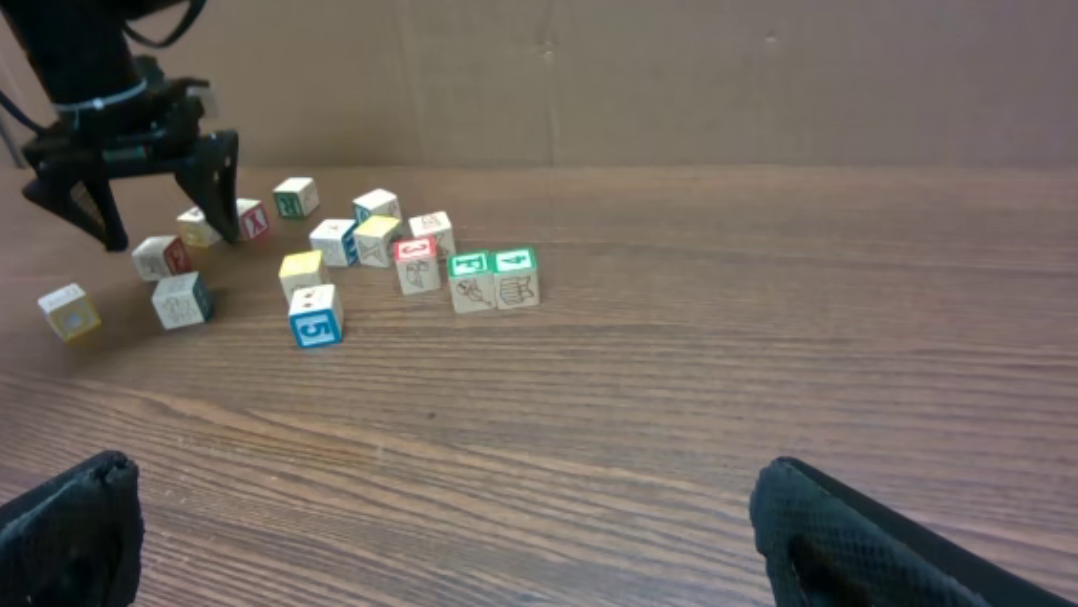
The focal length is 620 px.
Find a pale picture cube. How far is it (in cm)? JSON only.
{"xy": [182, 294], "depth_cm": 45.9}
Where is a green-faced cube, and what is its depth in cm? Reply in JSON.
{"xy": [516, 272], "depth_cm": 42.0}
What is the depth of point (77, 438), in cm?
38.2
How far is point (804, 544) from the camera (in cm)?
8.2
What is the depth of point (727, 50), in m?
0.534
